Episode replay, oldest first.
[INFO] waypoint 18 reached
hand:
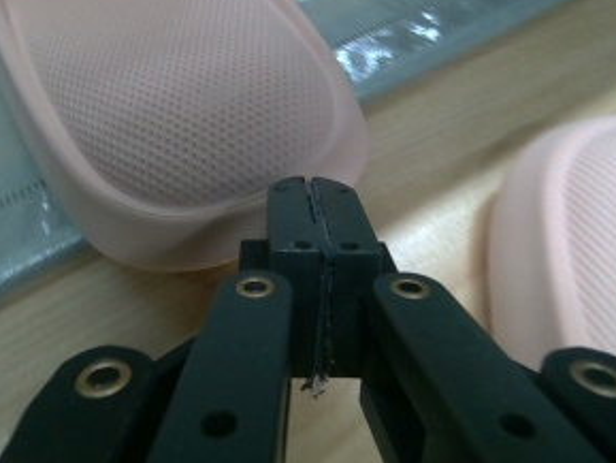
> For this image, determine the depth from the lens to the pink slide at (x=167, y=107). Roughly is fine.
5 inches
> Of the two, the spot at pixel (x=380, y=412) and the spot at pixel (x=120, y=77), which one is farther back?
The spot at pixel (x=120, y=77)
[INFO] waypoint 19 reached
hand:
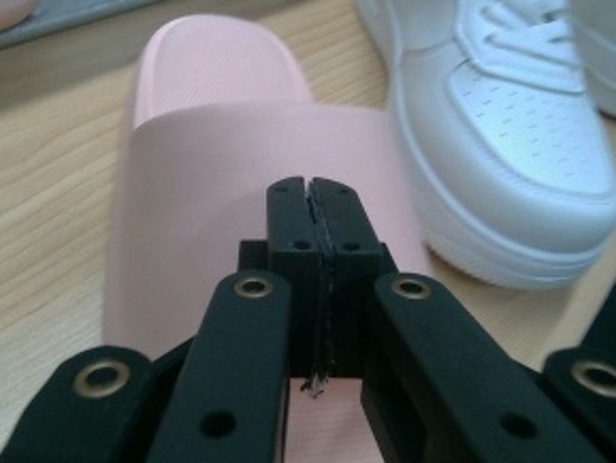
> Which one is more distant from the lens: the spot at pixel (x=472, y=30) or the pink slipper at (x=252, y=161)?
The spot at pixel (x=472, y=30)
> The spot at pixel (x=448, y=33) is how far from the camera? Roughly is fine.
9 inches
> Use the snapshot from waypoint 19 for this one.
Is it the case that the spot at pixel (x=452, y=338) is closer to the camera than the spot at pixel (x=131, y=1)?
Yes
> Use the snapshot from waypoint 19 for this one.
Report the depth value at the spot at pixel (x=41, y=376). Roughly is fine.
6 inches
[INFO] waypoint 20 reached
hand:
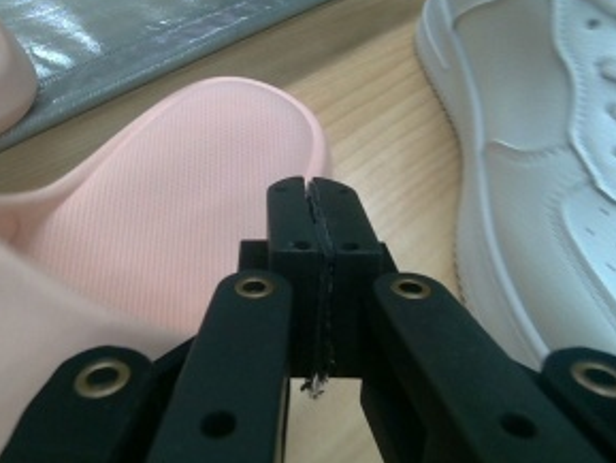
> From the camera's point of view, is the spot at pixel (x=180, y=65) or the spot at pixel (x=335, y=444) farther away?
The spot at pixel (x=180, y=65)
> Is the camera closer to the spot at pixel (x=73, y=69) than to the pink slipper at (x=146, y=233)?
No
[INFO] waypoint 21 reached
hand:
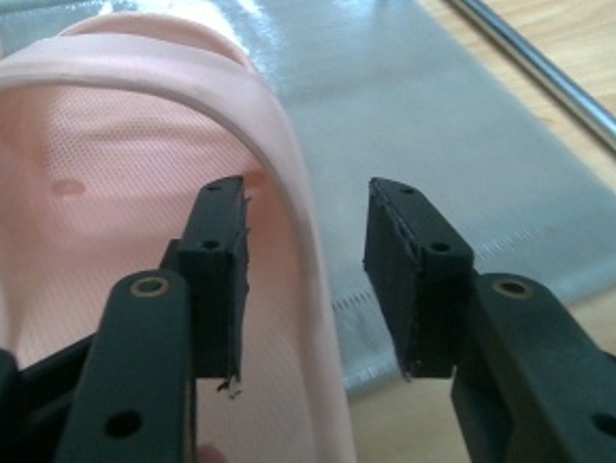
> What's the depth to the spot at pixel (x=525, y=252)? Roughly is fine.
7 inches
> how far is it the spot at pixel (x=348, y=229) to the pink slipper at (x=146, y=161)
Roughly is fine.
3 inches
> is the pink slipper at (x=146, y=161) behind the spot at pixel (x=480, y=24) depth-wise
No
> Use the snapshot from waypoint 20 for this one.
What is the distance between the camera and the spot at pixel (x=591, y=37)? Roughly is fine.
6 inches
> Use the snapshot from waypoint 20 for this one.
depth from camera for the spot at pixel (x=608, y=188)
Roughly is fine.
6 inches
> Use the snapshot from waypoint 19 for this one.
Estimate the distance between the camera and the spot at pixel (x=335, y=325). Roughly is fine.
3 inches
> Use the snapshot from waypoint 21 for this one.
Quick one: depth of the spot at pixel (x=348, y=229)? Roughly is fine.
7 inches
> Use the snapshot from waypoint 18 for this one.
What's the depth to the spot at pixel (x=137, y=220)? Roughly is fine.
5 inches
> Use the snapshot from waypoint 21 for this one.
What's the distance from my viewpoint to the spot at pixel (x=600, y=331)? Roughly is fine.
7 inches
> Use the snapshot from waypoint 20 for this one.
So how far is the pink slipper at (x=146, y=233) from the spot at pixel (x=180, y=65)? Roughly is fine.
5 inches
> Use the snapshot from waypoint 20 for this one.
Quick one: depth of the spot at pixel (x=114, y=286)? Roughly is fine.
6 inches
